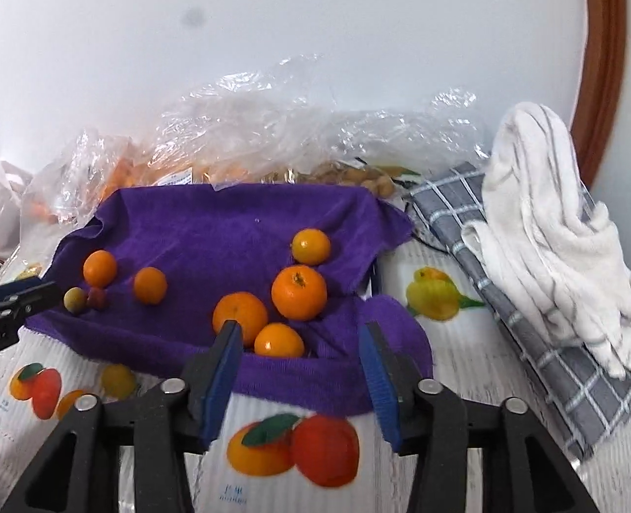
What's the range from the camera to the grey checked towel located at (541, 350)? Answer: About 6.9 in.
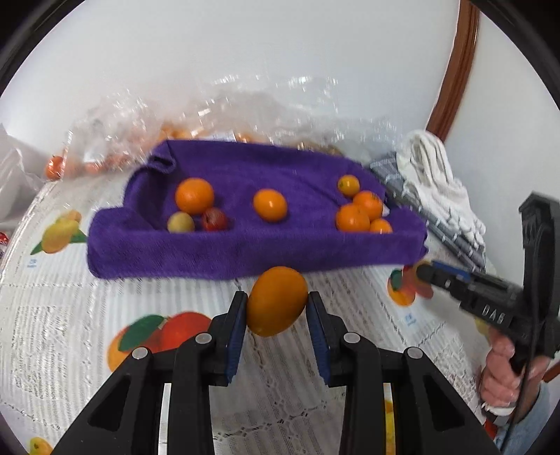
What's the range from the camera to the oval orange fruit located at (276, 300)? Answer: About 4.2 in.
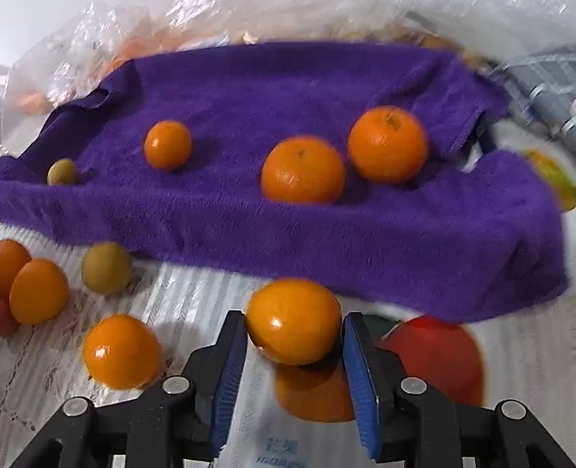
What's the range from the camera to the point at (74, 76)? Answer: About 12.0 in.
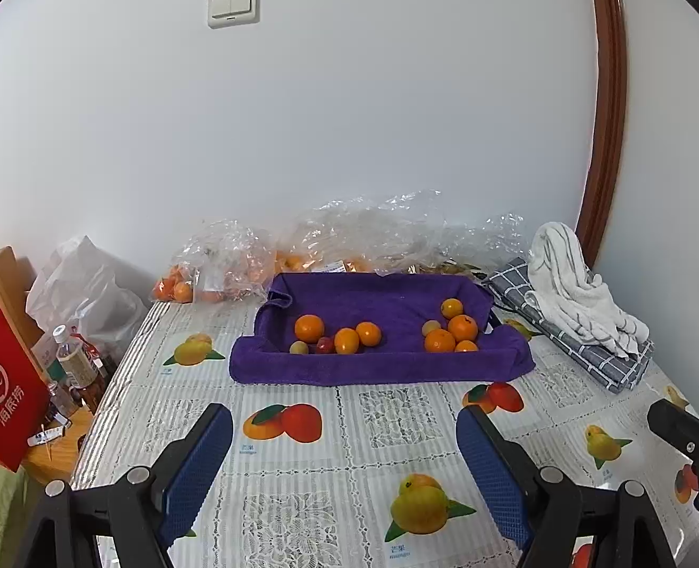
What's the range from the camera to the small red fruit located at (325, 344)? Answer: About 15.8 in.
